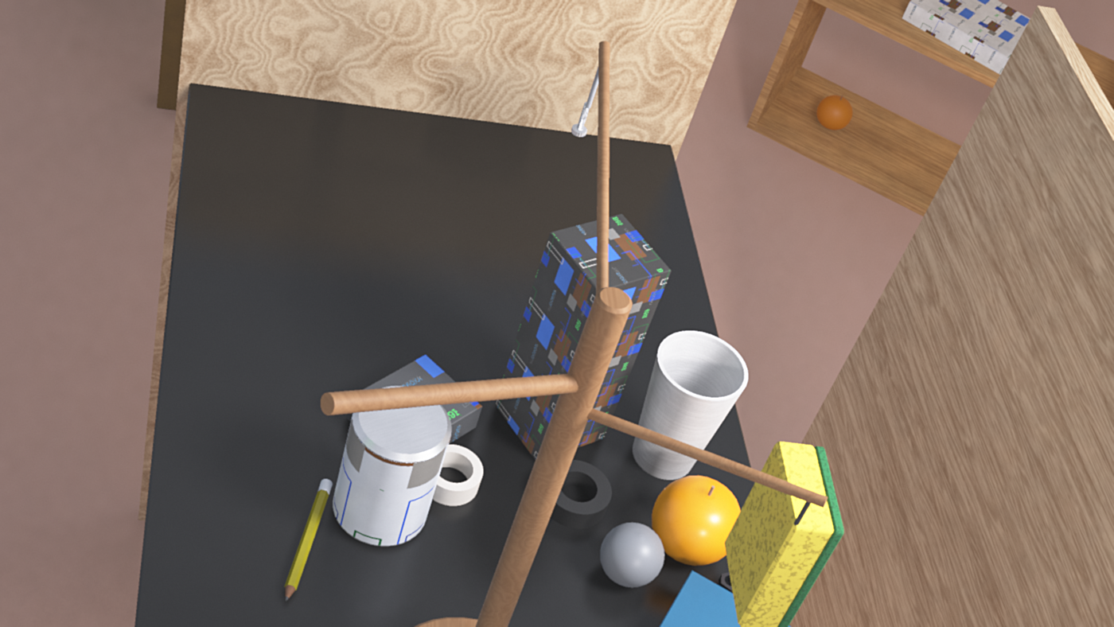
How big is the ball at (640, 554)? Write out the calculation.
Real span ~ 4.9 cm
Edge pixels: (600, 554), (664, 554)
Span in the image = 664 - 600 = 64 px
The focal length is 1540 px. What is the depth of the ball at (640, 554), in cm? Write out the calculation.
Distance from the camera = focal length * real span / span in the image = 1540 * 4.9 / 64 = 117.9 cm
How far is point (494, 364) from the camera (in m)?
1.356
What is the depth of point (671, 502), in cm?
121.7
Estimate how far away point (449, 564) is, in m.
1.191
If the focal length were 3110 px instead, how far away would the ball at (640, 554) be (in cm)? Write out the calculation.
Distance from the camera = focal length * real span / span in the image = 3110 * 4.9 / 64 = 238.1 cm
